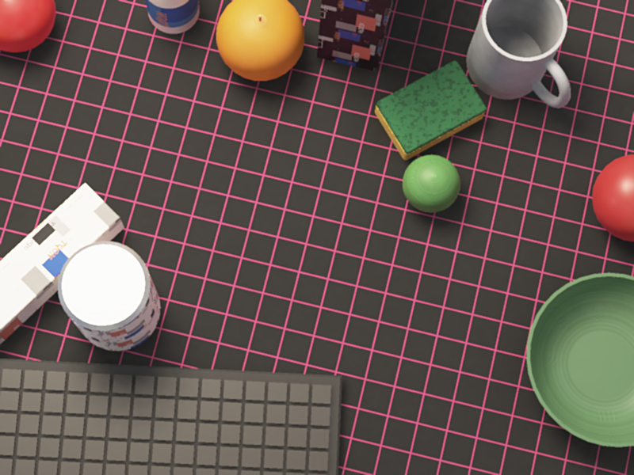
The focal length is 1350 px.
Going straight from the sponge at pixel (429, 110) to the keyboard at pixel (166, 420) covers 0.36 m.
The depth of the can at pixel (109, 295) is 1.08 m.
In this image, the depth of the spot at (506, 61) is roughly 1.16 m.
